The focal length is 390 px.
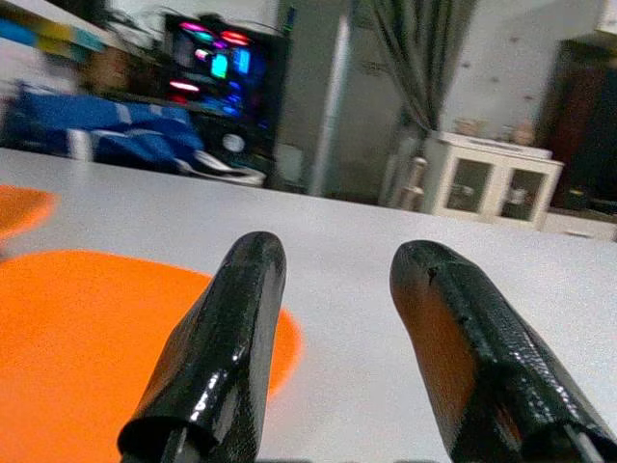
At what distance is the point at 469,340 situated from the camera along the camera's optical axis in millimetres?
63

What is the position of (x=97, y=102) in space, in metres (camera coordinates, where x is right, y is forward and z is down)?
(-0.429, 0.788, -0.253)

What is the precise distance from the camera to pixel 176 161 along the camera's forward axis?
0.843m

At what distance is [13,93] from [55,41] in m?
0.160

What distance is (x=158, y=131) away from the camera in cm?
83.3

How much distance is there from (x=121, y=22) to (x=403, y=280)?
1449mm

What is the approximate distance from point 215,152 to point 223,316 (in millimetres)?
1058

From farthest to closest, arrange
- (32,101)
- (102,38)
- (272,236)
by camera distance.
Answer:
(102,38)
(32,101)
(272,236)

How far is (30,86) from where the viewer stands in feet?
2.554

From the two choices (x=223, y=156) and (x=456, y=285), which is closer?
(x=456, y=285)

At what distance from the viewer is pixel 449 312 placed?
70mm

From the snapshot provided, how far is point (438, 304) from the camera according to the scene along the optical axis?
7.5 centimetres

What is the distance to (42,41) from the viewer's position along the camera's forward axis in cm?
88.2

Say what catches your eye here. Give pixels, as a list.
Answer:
- plate [87,338]

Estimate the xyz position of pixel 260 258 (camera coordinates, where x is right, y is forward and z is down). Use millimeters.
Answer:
(-10, 84, 7)

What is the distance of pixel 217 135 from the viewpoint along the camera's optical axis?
1.066 metres

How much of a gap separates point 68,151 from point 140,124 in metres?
0.147

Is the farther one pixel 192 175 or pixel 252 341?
pixel 192 175
